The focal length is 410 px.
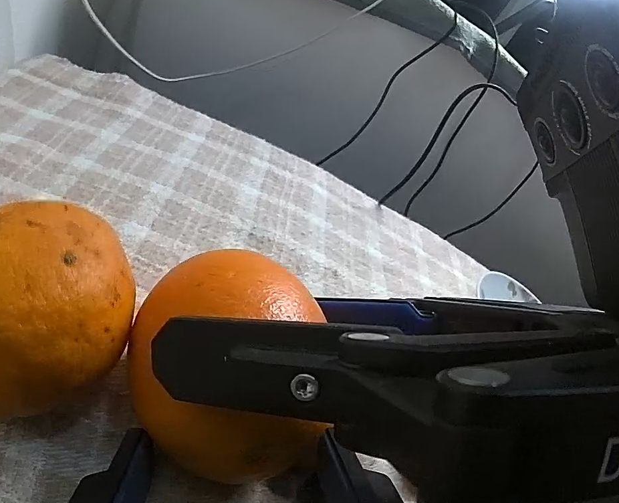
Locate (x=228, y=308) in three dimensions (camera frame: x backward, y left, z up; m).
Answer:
(-0.107, 0.022, -0.015)

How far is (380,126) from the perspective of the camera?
1.518 feet

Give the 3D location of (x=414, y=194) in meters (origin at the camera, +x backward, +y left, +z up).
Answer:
(-0.512, -0.135, 0.076)

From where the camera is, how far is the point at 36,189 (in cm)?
16.9

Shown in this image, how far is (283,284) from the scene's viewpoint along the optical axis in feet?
0.390

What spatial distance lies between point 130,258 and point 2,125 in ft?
0.431

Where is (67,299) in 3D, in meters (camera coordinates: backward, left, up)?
(-0.086, 0.058, -0.010)

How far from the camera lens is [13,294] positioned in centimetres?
7.7

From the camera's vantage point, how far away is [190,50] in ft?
1.337

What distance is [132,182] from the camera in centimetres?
20.8

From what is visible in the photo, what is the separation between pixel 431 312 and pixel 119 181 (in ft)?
0.551

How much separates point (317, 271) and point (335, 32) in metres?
0.296

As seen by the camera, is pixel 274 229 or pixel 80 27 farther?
pixel 80 27

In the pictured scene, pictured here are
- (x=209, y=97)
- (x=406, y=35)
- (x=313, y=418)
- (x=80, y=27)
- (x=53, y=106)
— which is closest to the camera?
(x=313, y=418)

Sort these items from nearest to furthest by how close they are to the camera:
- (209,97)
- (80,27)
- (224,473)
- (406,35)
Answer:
(224,473), (80,27), (406,35), (209,97)

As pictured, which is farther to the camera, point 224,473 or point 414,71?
point 414,71

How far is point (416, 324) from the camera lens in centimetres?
14.3

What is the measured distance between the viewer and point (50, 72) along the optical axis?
250 millimetres

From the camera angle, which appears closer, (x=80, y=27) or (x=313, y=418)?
(x=313, y=418)

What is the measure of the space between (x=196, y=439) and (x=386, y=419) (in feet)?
0.184

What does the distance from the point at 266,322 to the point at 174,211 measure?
0.143m

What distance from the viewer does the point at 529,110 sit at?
0.134 m

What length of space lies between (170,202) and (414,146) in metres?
0.347
